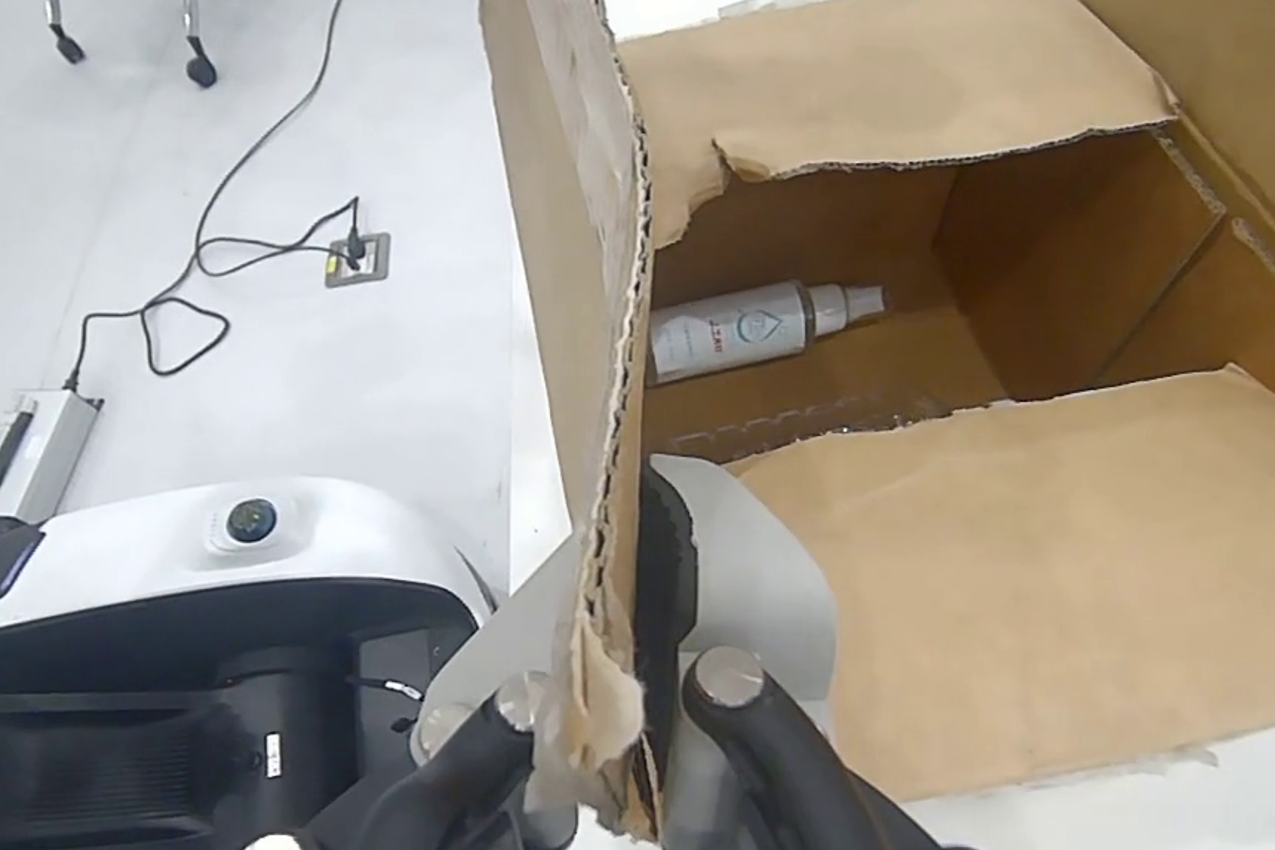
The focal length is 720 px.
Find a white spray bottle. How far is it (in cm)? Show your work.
Pixel: (752, 324)
Edges: (759, 289), (774, 360)
Size in the image = √((774 − 759)² + (360 − 289)²) = 73 px
Actual size ≈ 3.8 cm
Depth = focal length × actual size ÷ size in the image = 720 × 3.8 ÷ 73 = 37.5 cm
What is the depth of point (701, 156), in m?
0.246
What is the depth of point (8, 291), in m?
1.355
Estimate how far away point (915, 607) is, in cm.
18.9
